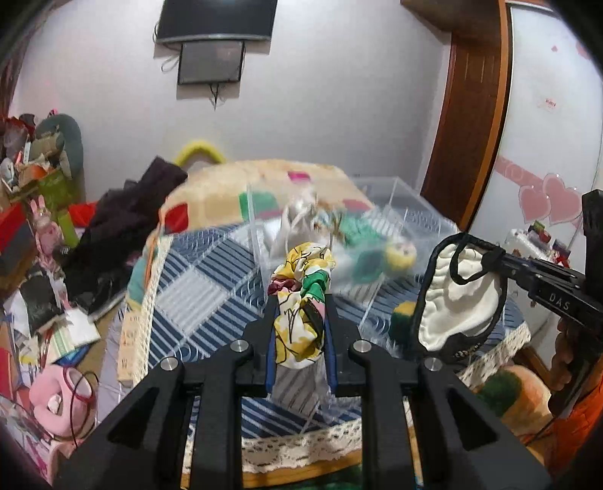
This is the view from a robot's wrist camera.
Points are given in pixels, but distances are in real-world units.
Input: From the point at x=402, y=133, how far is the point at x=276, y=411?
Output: 90.0 inches.
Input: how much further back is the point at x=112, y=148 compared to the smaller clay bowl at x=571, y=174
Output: Not in frame.
